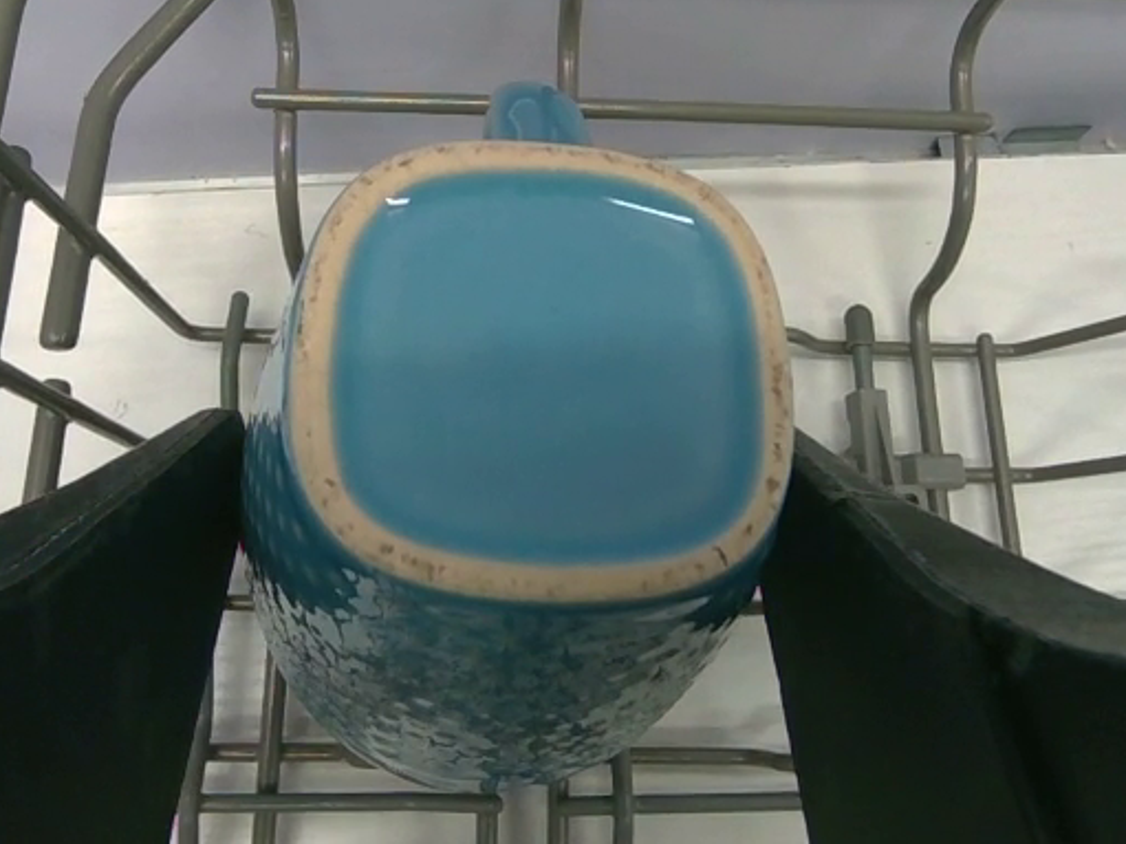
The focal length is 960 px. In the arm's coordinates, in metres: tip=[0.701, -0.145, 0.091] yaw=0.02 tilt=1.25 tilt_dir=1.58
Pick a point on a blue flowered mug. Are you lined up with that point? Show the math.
Blue flowered mug: at (525, 408)
Where the gripper would land, going straight down: (497, 435)
Error right in the picture ≈ 0.003 m
Error up in the picture ≈ -0.011 m, ignoring height (the point only appears above the landing spot because of the viewpoint)
Picture right, in the arm's axes = (cos(yaw), sin(yaw)) = (cos(0.02), sin(0.02)) = (1.000, 0.020)
Picture up, in the arm's axes = (-sin(yaw), cos(yaw)) = (-0.020, 1.000)
Move = error right · picture right + error up · picture up = 0.003 · (1.000, 0.020) + (-0.011) · (-0.020, 1.000) = (0.003, -0.011) m
Target = tip + move = (0.701, -0.145) + (0.003, -0.011) = (0.704, -0.156) m
Distance to move = √(0.003² + (-0.011)²) = 0.011 m
Lined up (within 0.02 m)? 0.011 < 0.02, so yes
